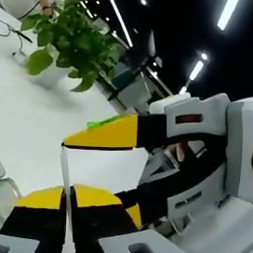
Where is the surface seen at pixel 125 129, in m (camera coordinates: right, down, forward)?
(0.000, 0.002, 0.126)

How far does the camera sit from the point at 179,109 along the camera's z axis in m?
0.139

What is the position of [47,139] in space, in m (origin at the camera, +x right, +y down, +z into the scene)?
(-0.180, 0.031, 0.424)

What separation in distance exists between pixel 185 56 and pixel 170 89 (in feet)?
4.082

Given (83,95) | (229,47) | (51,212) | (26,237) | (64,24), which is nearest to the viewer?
(26,237)

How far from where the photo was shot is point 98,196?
0.312 feet

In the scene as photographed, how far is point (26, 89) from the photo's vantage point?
19.11 inches

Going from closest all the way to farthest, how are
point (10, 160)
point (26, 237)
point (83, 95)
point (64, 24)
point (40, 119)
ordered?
1. point (26, 237)
2. point (10, 160)
3. point (40, 119)
4. point (64, 24)
5. point (83, 95)

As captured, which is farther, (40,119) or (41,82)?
(41,82)

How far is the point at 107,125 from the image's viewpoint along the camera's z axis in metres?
0.122

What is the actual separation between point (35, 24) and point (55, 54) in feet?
0.377

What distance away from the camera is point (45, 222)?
0.070 meters

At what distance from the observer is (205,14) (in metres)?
3.154

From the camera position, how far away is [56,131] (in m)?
0.496

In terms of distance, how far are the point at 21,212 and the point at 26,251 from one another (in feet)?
0.089

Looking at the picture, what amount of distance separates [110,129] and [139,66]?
199.4cm

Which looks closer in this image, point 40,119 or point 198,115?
point 198,115

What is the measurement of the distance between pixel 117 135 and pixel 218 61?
4611 millimetres

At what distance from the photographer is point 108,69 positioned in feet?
2.125

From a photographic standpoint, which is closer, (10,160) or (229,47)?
(10,160)

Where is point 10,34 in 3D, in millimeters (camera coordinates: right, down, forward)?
(-479, -397, 663)

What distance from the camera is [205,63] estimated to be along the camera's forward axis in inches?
164.62

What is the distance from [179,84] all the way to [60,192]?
6.054 meters
